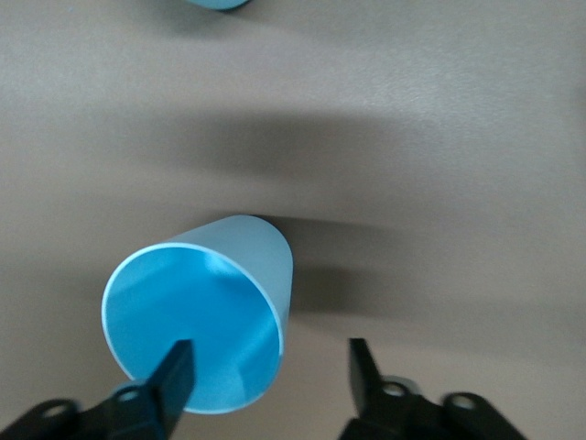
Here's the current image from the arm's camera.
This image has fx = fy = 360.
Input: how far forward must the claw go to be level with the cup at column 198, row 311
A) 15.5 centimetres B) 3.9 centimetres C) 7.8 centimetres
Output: B)
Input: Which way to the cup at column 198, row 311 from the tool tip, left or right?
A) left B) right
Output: A)
